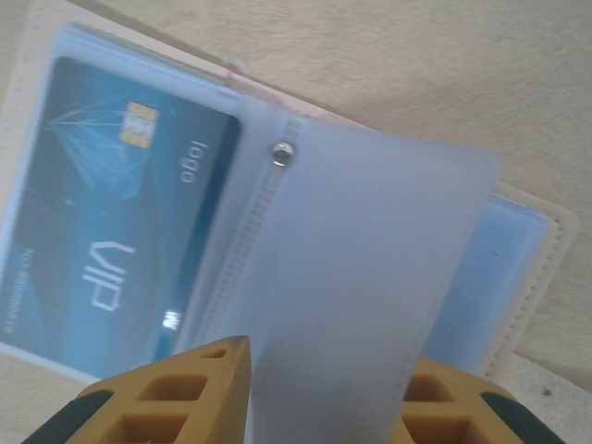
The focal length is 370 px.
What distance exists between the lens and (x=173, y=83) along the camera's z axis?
10.5 cm

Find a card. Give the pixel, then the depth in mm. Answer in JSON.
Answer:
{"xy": [112, 232], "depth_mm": 110}

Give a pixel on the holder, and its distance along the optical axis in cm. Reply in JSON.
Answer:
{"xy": [541, 244], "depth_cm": 9.8}

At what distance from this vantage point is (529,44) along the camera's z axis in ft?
0.31

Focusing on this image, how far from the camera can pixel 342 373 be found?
0.06m

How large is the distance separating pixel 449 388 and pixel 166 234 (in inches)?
3.23

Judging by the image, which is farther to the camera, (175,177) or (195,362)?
(175,177)

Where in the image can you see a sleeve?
[370, 240]

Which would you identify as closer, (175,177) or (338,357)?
(338,357)

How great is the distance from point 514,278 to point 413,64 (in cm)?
6.5

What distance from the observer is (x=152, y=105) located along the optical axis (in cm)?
10.5

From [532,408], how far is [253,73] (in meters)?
0.12

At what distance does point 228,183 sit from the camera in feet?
0.35

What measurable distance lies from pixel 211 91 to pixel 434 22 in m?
0.06

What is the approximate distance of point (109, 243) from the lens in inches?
4.35

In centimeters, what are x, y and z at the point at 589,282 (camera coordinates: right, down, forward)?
(8.0, 1.7, 9.8)

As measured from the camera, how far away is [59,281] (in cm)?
11.5

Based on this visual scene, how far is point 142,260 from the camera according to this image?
0.11 m

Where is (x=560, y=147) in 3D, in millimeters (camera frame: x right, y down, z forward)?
(71, -19, 96)
